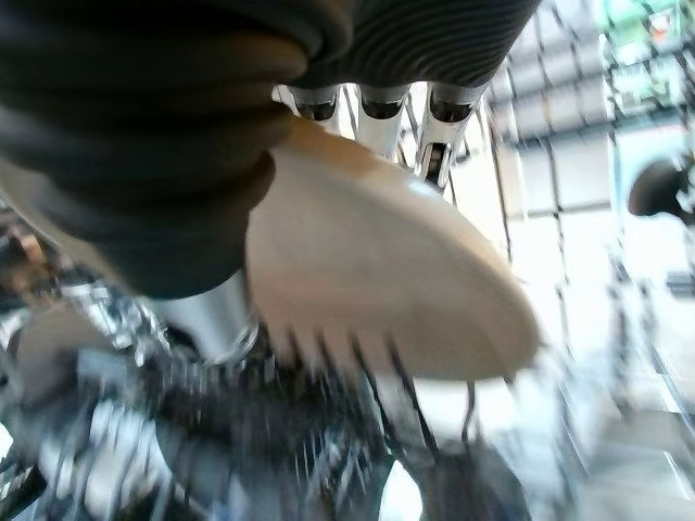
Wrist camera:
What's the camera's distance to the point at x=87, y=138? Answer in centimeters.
Approx. 5.1cm.
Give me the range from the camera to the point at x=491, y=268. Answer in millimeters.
Approx. 136mm.
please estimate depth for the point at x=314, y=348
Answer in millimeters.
Approx. 180mm.
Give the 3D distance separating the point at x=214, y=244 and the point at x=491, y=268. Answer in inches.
Approx. 4.2in.
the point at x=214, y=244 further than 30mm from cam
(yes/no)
Yes.
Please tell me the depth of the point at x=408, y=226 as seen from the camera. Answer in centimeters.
Approx. 11.6cm.
